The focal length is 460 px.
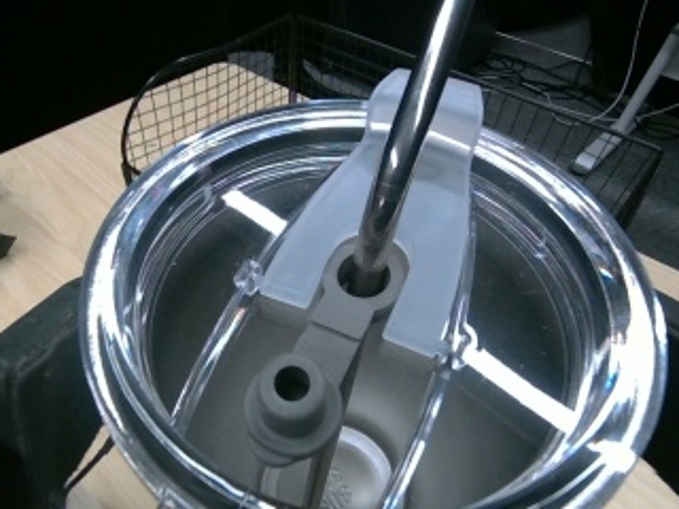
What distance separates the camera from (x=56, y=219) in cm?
44.3

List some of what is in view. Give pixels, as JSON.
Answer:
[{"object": "metal straw", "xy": [406, 117]}, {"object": "clear lid", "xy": [370, 308]}, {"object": "grey rubber plug", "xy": [289, 399]}]

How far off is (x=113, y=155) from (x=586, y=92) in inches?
78.09

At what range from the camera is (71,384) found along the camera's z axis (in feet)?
0.206

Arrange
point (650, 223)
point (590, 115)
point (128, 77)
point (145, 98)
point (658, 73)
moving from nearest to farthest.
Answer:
point (145, 98) → point (128, 77) → point (650, 223) → point (658, 73) → point (590, 115)

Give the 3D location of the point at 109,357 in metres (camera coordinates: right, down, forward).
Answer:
(-0.032, 0.014, 0.062)

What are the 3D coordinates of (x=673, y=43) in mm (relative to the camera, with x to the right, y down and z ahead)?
(1043, -662, 1508)

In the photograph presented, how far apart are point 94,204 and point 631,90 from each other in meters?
2.025

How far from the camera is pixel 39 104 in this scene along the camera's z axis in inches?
44.04

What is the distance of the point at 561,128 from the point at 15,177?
1.803m

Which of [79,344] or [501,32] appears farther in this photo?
[501,32]

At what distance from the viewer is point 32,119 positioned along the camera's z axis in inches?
44.14

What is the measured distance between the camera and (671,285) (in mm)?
451

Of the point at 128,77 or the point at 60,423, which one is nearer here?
the point at 60,423

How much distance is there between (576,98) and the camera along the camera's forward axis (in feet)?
6.284

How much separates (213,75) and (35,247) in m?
0.371

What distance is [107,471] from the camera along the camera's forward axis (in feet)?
0.957

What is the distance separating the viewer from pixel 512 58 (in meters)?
2.065
